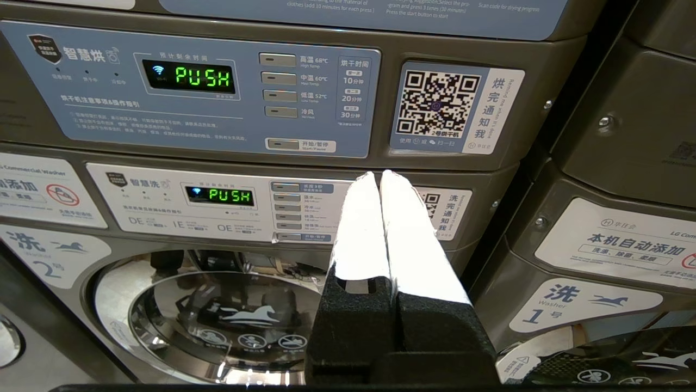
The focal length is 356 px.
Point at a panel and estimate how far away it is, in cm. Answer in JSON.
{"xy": [191, 86], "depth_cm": 28.8}
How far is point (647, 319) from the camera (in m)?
0.490
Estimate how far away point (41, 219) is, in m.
0.425
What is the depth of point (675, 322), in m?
0.492
